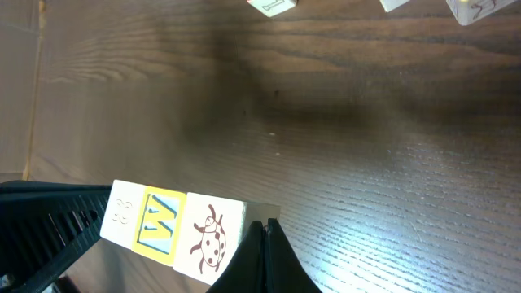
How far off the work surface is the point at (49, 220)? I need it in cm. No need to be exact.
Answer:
14 cm
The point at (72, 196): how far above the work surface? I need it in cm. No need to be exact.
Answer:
13 cm
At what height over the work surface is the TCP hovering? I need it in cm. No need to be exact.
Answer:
11 cm
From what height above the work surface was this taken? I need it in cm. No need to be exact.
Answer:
18 cm
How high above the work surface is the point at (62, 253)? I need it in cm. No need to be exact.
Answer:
14 cm
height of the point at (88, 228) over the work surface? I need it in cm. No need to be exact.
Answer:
12 cm
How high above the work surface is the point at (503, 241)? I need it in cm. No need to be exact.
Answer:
0 cm
